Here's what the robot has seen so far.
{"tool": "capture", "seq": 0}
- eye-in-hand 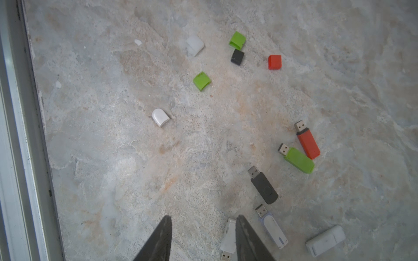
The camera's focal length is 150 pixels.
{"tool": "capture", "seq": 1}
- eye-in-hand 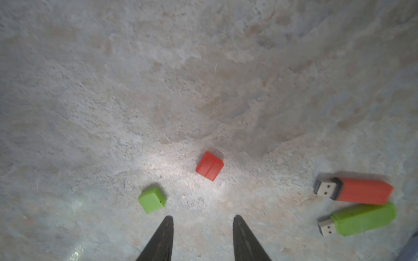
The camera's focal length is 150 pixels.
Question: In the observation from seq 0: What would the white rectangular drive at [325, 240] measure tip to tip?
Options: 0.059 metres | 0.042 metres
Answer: 0.059 metres

